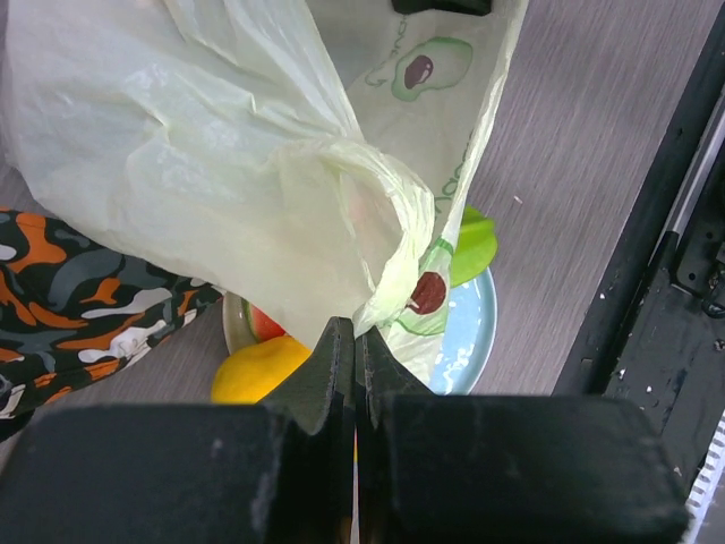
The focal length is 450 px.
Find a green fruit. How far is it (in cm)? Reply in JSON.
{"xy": [477, 248], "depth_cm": 31.4}
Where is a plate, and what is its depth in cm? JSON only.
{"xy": [469, 334], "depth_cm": 35.3}
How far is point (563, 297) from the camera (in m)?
0.373
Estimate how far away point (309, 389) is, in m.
0.089
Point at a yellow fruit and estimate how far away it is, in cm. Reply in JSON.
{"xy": [255, 368], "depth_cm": 27.7}
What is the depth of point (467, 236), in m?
0.307
